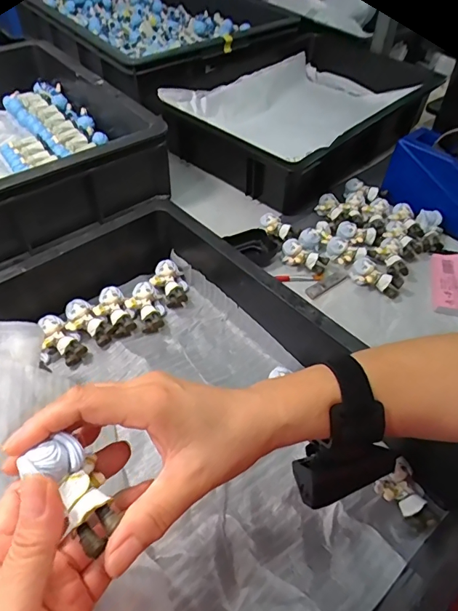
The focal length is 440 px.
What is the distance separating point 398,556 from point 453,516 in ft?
0.18

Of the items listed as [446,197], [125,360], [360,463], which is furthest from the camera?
[446,197]

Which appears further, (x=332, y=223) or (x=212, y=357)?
(x=332, y=223)

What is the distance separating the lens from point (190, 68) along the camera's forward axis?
719 millimetres

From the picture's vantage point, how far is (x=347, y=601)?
12.53 inches

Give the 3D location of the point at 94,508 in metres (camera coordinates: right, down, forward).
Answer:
(-0.065, 0.098, 0.212)

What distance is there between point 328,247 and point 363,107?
0.32 m

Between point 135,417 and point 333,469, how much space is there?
0.15 metres

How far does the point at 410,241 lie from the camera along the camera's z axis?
1.791 ft

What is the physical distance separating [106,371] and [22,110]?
1.629 feet

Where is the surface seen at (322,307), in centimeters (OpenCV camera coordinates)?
(11.3, 0.2, 52.9)

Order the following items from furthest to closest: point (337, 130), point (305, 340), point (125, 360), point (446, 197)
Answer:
point (337, 130) → point (446, 197) → point (125, 360) → point (305, 340)

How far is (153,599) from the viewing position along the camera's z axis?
0.29 m

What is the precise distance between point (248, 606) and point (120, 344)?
27.2 cm

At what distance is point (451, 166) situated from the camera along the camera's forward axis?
52.4cm

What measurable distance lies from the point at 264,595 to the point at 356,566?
0.08 m

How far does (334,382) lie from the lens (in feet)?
0.95

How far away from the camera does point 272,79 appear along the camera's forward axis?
0.80m

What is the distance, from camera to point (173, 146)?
695 millimetres

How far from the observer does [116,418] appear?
0.751 ft

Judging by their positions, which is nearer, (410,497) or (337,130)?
(410,497)

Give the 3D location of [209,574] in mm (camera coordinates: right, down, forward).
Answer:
(-15, 203, 331)

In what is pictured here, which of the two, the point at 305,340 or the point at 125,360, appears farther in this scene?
the point at 125,360
